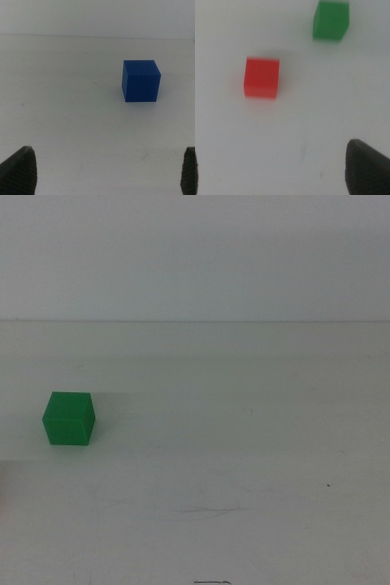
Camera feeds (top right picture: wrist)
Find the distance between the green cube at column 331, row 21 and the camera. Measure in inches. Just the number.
15.5
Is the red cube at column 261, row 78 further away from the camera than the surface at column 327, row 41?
no
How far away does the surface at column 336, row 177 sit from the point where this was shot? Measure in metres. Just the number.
0.368
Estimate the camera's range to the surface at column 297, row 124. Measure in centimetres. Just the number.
38.6
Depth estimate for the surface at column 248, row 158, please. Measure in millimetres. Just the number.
362
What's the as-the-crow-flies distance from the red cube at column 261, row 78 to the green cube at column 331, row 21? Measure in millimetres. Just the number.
146
